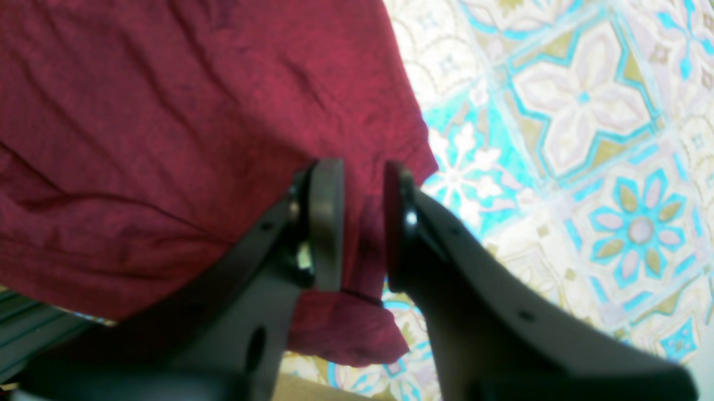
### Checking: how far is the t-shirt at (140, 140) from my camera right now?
0.188 metres

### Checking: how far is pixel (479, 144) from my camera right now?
0.189 metres

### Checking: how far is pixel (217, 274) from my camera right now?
0.068 metres

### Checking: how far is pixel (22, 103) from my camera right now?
0.188 metres

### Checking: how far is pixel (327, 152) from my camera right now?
0.187 metres

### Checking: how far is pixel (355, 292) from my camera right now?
0.197 metres

